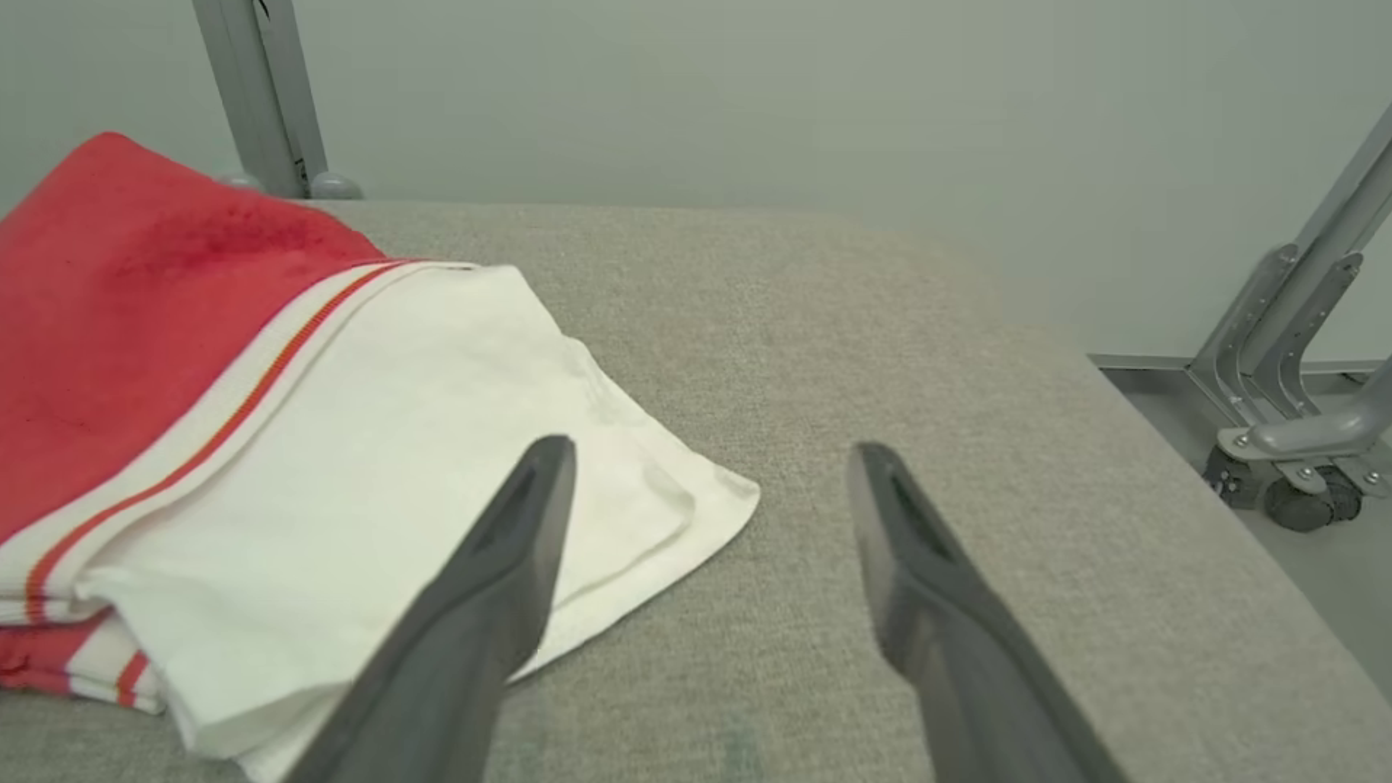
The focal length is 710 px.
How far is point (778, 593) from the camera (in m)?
0.186
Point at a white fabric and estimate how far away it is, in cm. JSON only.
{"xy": [262, 578], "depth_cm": 15.0}
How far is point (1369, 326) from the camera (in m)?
0.842
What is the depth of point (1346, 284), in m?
0.770
